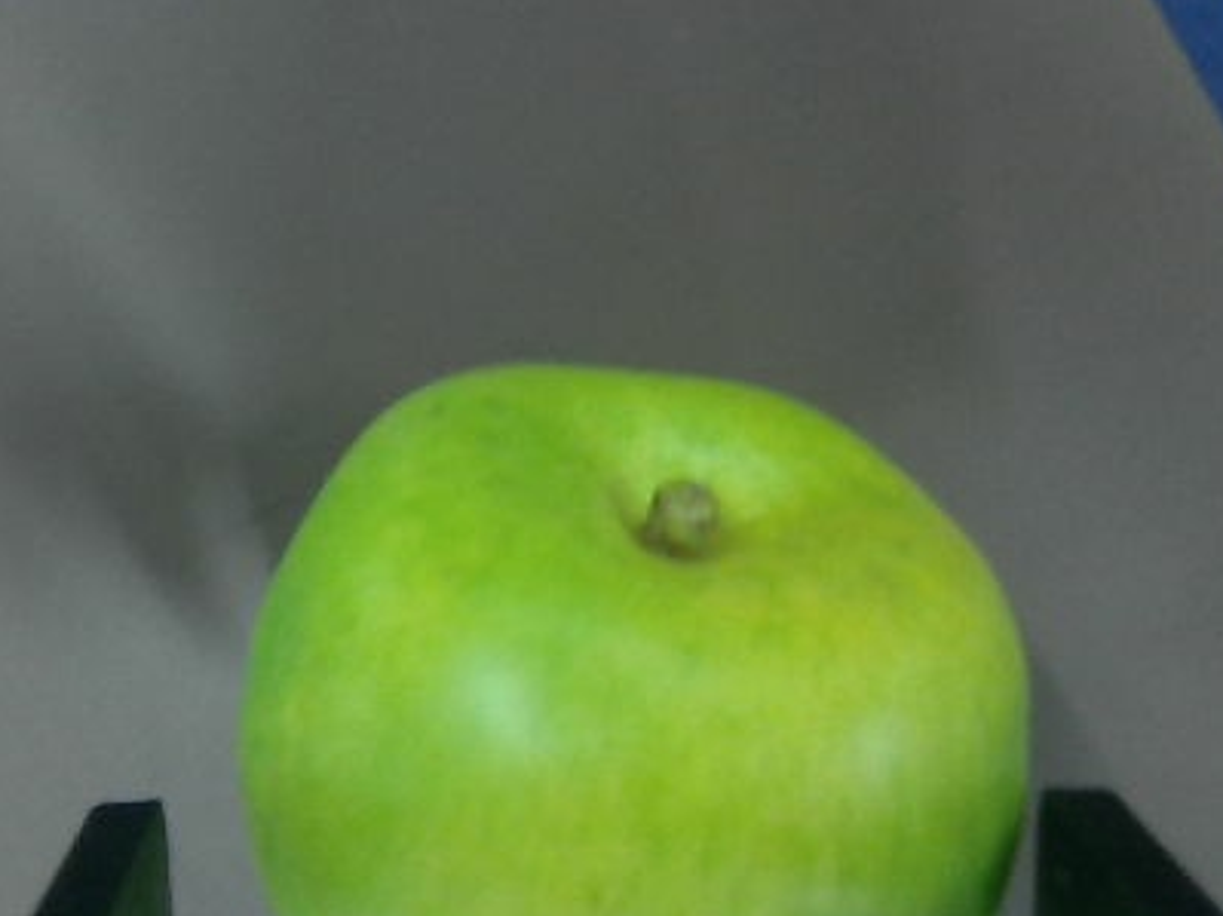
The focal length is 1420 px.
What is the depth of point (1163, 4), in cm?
19.3
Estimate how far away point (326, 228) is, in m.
0.198
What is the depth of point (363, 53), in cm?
19.5
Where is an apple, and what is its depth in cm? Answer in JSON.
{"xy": [636, 739], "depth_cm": 14.2}
